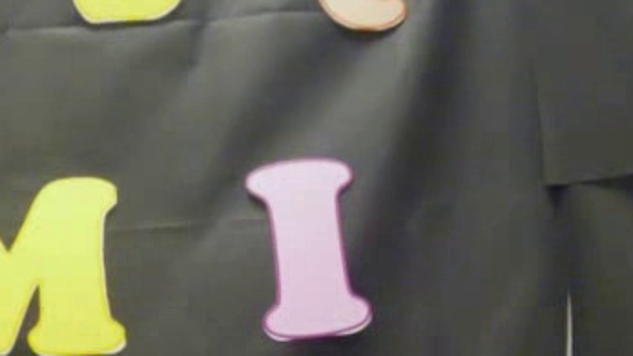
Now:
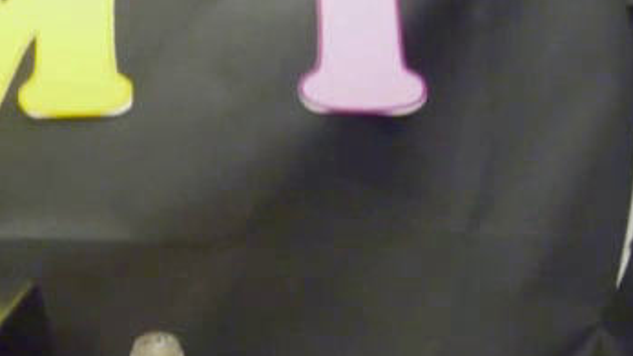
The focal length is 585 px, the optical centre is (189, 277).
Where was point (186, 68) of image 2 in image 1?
[169, 310]
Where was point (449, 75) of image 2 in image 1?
[393, 286]
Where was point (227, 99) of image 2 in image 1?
[204, 336]
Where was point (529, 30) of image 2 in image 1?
[458, 231]
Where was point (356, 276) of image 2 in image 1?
out of view
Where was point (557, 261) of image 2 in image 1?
out of view
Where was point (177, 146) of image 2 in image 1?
out of view
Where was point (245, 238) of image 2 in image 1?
out of view
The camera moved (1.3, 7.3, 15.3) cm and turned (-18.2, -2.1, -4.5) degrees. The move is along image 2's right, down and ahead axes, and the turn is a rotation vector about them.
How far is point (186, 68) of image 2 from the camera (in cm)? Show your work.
Match in image 1: (169, 310)
Lens distortion: too large to triangulate
Depth by eye ≈ 68.6 cm
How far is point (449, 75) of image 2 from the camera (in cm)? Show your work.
Match in image 1: (393, 286)
Lens distortion: too large to triangulate
Depth by eye ≈ 66.9 cm
